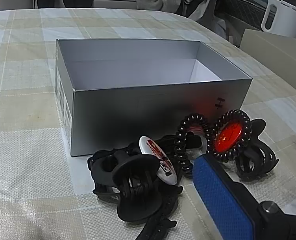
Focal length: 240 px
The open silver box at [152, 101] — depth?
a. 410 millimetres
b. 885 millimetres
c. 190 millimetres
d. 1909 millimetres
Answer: c
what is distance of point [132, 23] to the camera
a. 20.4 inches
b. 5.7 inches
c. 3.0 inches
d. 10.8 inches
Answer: a
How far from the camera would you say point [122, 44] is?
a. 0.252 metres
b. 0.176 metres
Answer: a
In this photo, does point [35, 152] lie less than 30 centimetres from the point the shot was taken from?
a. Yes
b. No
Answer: a
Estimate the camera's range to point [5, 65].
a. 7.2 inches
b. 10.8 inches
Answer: b
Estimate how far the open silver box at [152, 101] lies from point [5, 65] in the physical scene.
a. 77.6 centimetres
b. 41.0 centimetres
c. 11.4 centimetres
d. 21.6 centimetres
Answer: d
